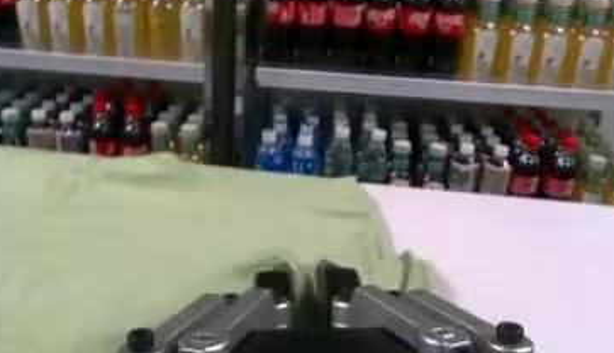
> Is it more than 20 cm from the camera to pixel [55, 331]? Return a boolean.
True
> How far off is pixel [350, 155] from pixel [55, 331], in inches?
39.3
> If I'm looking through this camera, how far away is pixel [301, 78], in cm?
119.7
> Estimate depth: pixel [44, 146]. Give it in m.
1.301
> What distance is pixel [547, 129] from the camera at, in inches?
52.4
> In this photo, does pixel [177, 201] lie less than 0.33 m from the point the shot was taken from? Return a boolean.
False
